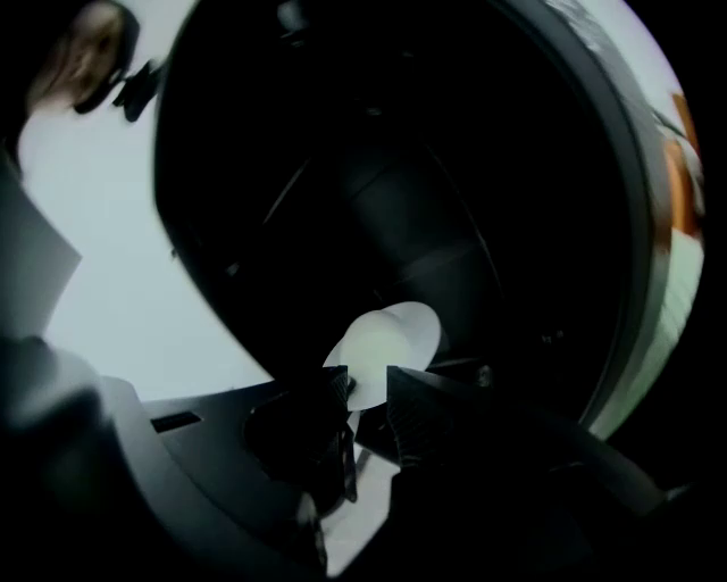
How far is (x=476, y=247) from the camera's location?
27.5cm

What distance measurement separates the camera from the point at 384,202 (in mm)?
304

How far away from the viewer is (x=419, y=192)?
0.913 ft

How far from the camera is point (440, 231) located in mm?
293

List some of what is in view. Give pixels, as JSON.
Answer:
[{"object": "round white plate", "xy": [386, 337]}]

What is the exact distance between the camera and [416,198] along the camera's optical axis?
11.19 inches

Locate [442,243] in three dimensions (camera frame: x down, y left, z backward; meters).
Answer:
(-0.073, -0.147, -0.299)

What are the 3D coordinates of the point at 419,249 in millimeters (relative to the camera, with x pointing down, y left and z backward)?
(-65, -108, -319)

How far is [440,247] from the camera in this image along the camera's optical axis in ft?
0.992

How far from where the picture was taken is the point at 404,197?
0.289 meters

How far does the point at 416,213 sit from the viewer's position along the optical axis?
295 mm
